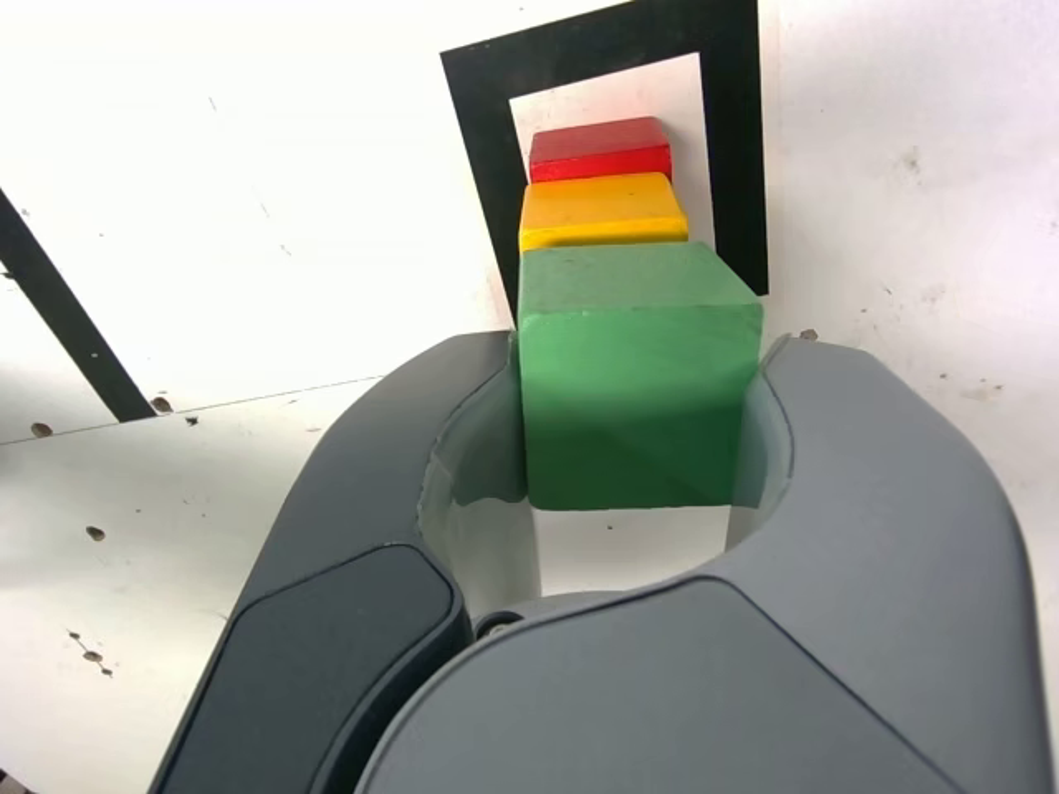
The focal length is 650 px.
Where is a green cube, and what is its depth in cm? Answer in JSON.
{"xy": [637, 373], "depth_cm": 10.1}
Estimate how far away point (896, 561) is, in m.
0.063
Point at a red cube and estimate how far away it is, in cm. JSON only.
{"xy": [599, 148], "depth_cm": 18.7}
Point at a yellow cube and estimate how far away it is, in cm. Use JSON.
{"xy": [603, 209], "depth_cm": 15.9}
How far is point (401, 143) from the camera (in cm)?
21.8
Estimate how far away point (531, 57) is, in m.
0.202
